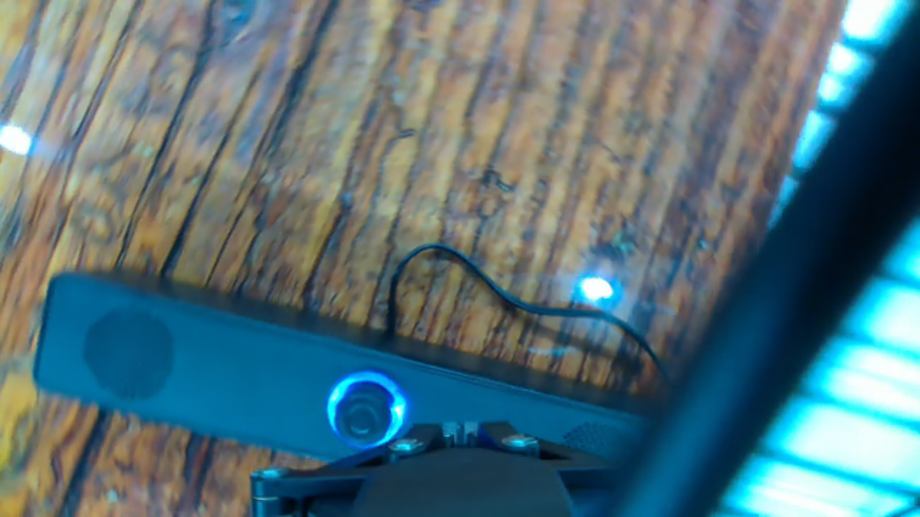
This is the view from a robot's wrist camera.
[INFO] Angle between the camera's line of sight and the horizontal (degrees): 88
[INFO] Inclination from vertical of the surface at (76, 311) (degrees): 86
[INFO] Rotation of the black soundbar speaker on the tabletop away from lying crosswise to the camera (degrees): 14
